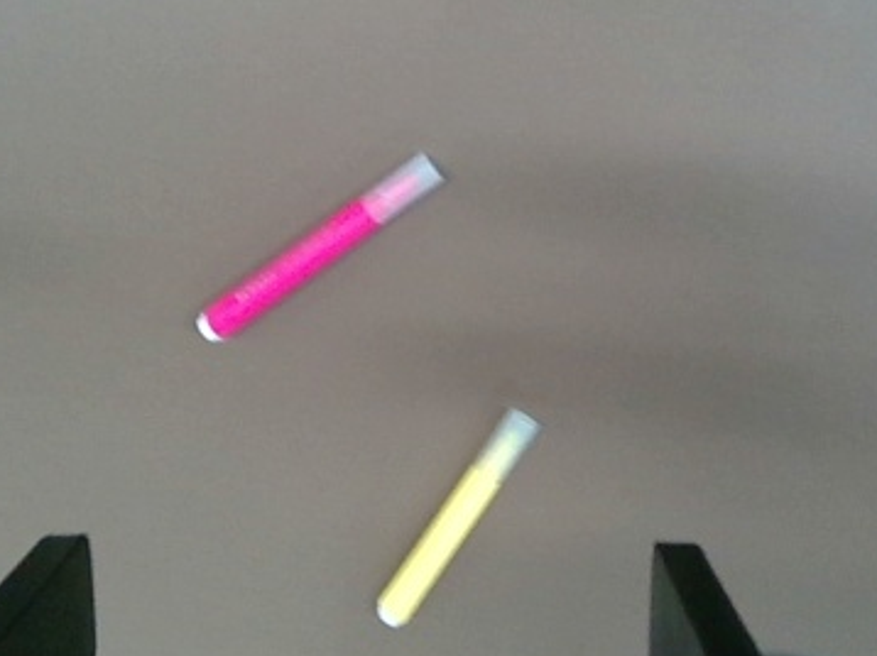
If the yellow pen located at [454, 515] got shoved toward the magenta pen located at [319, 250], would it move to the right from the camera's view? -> no
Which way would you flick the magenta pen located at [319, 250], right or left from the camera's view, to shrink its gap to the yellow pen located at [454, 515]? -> right
